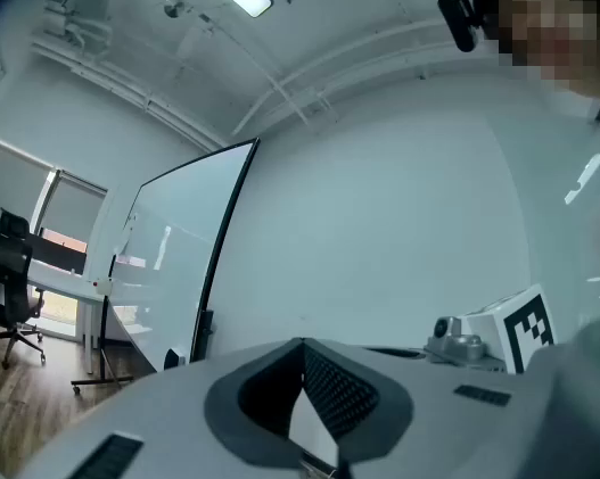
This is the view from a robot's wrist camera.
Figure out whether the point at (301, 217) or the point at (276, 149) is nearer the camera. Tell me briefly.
The point at (301, 217).
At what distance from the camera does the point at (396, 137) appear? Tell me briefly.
Maybe 1.21 metres.
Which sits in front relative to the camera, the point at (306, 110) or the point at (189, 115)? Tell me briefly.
The point at (189, 115) is in front.
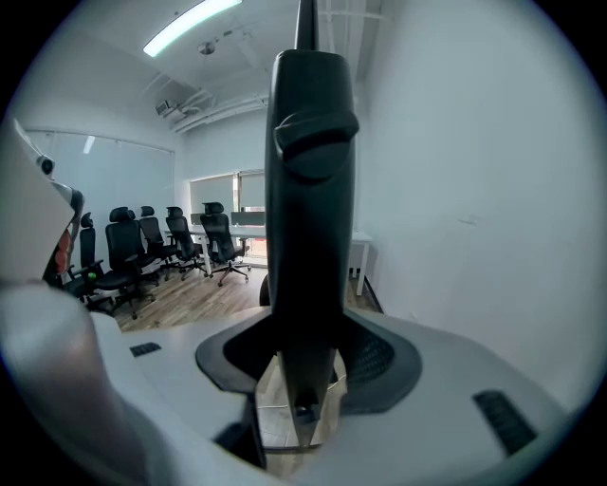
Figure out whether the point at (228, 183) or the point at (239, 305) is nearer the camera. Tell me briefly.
The point at (239, 305).
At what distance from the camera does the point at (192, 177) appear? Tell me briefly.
Maybe 2.48 metres.
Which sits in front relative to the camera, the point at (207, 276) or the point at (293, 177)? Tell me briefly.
The point at (293, 177) is in front.
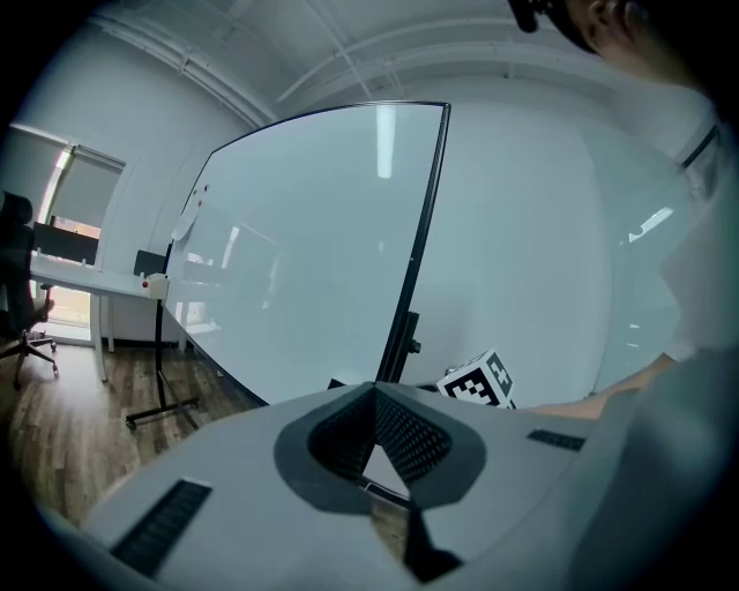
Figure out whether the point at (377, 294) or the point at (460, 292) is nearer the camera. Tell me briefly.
The point at (377, 294).
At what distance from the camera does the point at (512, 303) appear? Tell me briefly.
Maybe 0.67 metres.
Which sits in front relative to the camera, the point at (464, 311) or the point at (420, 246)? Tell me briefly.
The point at (420, 246) is in front.
